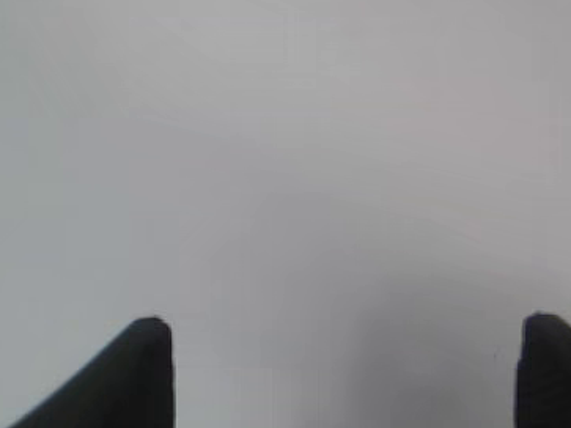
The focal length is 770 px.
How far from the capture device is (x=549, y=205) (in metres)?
0.339

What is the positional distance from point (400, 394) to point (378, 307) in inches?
1.63

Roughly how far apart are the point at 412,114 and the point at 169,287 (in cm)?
13.4

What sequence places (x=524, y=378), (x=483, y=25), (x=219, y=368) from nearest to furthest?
1. (x=524, y=378)
2. (x=483, y=25)
3. (x=219, y=368)

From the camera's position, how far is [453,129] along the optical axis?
337 millimetres

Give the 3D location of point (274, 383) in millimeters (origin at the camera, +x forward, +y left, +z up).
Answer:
(360, 5, -77)

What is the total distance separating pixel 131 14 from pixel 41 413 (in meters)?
0.273

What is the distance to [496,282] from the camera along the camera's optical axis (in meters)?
0.346

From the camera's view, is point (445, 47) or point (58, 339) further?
point (58, 339)

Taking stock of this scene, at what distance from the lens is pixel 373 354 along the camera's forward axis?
1.163ft

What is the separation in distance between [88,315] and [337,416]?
122 millimetres

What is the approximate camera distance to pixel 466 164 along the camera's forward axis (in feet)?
1.112

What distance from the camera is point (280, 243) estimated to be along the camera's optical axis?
1.146 ft

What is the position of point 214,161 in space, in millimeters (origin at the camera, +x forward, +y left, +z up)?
(346, 31, 24)

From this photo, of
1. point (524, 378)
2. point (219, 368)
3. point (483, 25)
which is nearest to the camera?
point (524, 378)

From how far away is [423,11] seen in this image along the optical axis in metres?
0.330

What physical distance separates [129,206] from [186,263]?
3.6cm

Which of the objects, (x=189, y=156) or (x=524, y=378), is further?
(x=189, y=156)

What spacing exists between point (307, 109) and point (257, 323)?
10.0cm

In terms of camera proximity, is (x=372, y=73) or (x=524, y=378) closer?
(x=524, y=378)

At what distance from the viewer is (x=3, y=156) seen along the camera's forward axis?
1.153ft

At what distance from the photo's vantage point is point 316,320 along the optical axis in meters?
0.354

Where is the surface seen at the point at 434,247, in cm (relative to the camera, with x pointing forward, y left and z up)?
(34.5, -6.7, -1.5)
